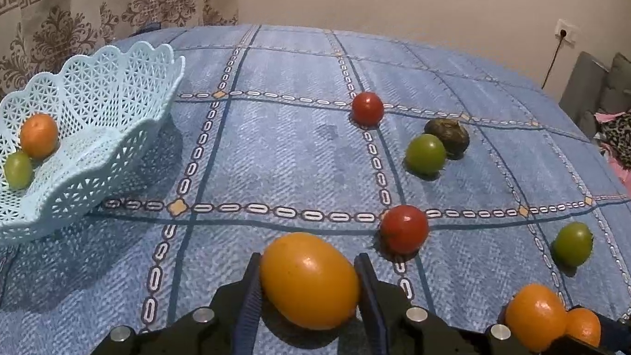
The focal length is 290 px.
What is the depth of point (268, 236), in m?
0.146
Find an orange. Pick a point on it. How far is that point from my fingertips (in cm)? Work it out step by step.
Where the fingertips would meet: pixel (307, 265), depth: about 13.1 cm
Orange: pixel (306, 278), depth: about 9.7 cm
Forward = object depth - fingertip depth = 9.7 - 13.1 = -3.4 cm
Right of the fingertips: about 0.0 cm
Down from the fingertips: about -0.4 cm
Total distance = sqrt(forward^2 + right^2 + down^2) = sqrt((-3.4)^2 + 0.0^2 + (-0.4)^2) = 3.4 cm
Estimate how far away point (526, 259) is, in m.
0.150
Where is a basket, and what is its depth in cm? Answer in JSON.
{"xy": [106, 101], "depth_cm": 20.0}
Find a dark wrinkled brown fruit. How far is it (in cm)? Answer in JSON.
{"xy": [455, 138], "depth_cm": 20.6}
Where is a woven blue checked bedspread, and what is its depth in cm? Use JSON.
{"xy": [258, 153], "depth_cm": 18.9}
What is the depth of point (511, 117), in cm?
28.1
